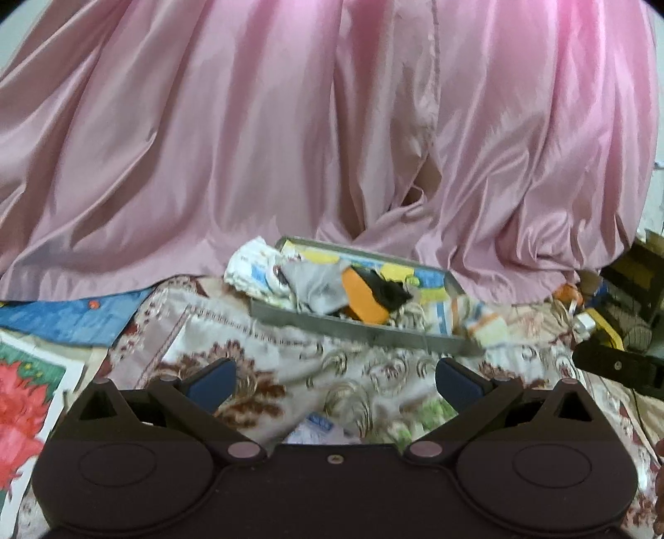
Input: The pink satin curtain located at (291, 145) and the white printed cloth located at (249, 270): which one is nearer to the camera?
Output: The nearer one is the white printed cloth.
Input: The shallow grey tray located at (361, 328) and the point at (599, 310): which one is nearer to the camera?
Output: The nearer one is the shallow grey tray located at (361, 328).
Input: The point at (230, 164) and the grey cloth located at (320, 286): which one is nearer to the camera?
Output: The nearer one is the grey cloth located at (320, 286).
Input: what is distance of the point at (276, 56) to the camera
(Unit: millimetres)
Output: I'd estimate 432 millimetres.
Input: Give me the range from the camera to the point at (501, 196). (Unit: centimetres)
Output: That's 65.3 centimetres.
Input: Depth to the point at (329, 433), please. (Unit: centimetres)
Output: I'd say 24.0 centimetres.
